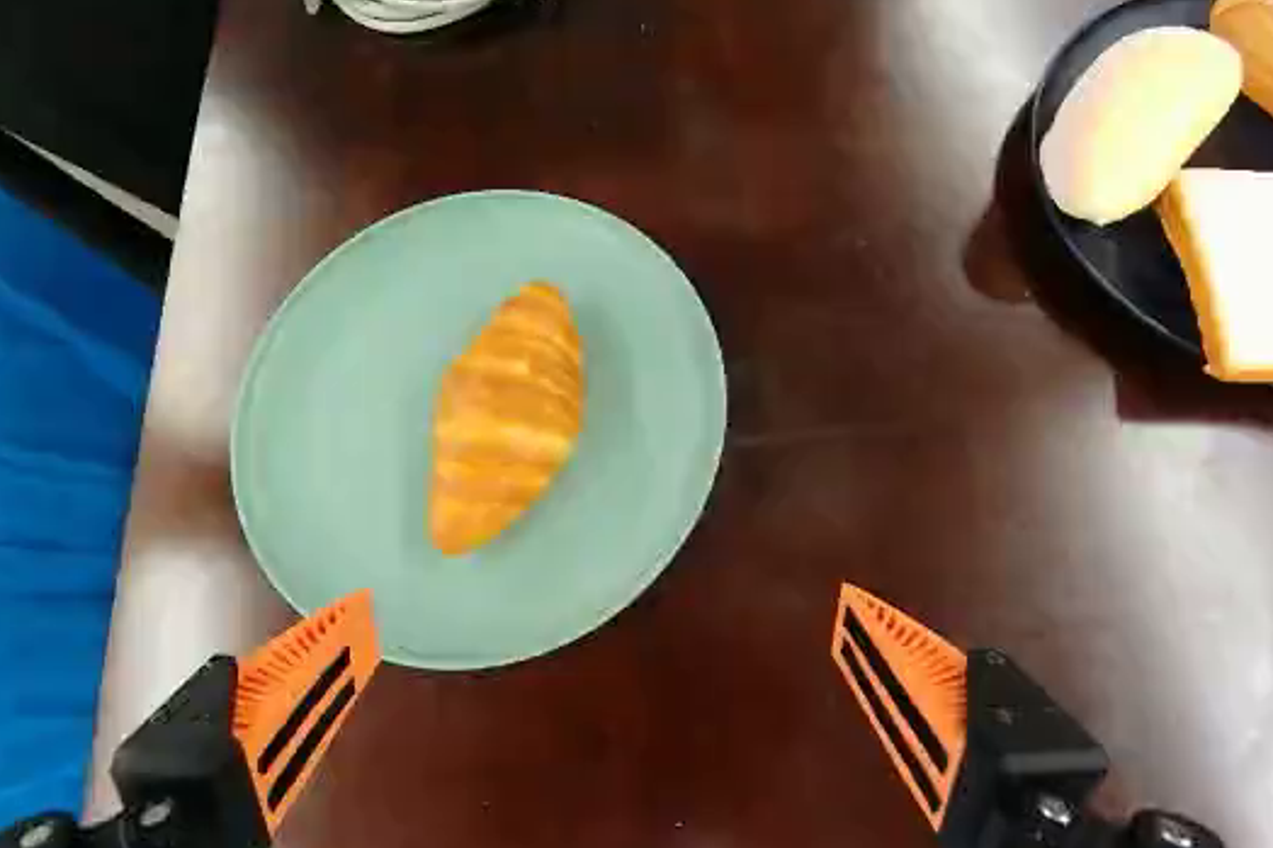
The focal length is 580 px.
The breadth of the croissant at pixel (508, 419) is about 6.7 centimetres.
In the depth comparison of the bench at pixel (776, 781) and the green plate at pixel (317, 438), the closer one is the bench.
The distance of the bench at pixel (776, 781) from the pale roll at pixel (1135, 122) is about 33.5 centimetres.
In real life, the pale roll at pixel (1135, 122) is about 10.1 centimetres long.
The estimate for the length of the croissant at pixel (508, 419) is 11.7 centimetres.
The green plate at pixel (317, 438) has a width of 25.7 centimetres.
